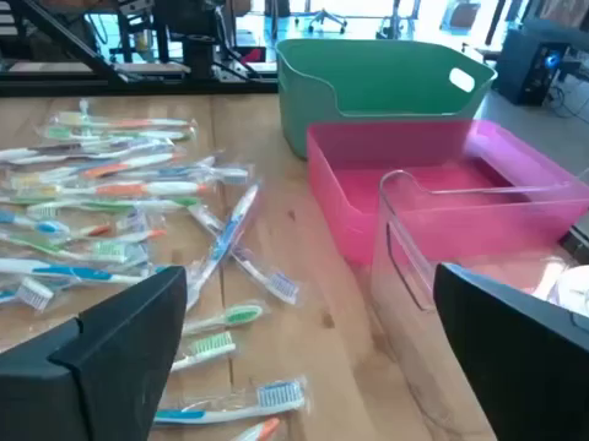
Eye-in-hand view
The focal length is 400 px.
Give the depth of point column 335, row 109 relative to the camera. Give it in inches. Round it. 18 in.
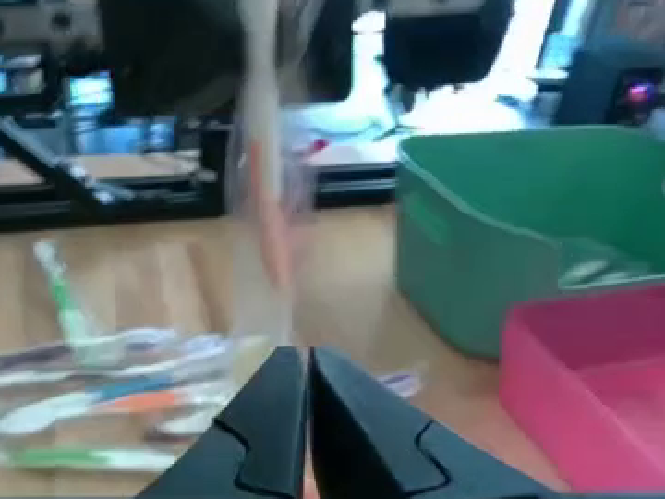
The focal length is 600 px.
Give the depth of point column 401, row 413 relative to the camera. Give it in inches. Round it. 3 in.
